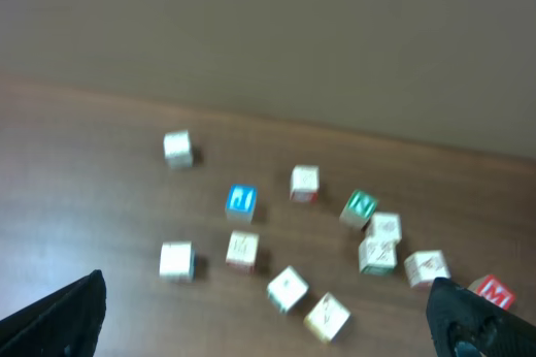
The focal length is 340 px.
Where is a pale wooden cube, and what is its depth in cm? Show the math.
Pixel: (328, 316)
Opposite edges: (314, 333), (340, 303)
Size in the image = √((340 − 314)² + (333 − 303)²) = 40 px
Physical size ≈ 3.8 cm
Distance = focal length × physical size / size in the image = 340 × 3.8 / 40 = 32.3 cm
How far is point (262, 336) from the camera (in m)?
0.334
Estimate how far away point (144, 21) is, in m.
0.395
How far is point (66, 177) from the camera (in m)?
0.421
